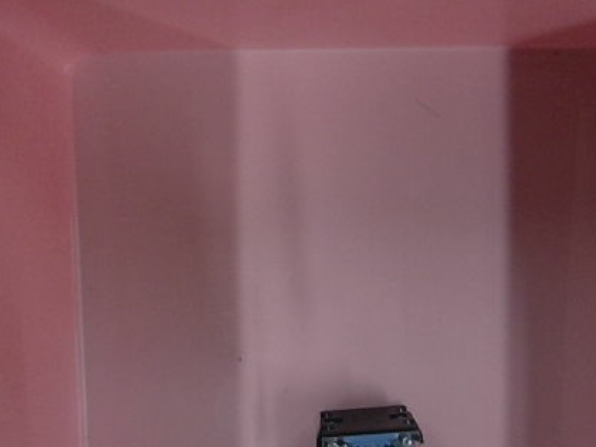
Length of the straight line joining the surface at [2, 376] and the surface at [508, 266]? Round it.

approximately 7 inches

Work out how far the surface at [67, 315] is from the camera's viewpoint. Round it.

approximately 9 inches

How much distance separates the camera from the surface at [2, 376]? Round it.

approximately 7 inches

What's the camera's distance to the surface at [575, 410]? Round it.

approximately 9 inches

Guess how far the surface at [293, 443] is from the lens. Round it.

approximately 9 inches

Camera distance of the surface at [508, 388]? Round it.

approximately 9 inches

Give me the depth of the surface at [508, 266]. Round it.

approximately 9 inches

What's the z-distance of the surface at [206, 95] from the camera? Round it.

approximately 9 inches

